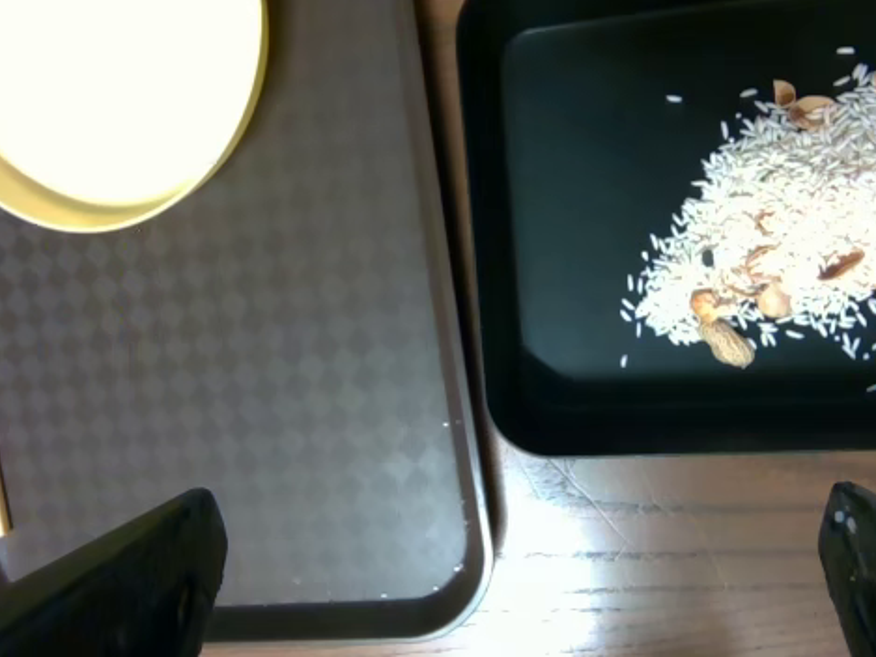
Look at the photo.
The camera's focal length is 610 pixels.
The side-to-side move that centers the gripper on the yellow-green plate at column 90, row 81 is 206mm to the left.
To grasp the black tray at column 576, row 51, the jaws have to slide right.
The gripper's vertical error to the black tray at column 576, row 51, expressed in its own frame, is 68mm up.
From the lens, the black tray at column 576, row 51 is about 257mm away.
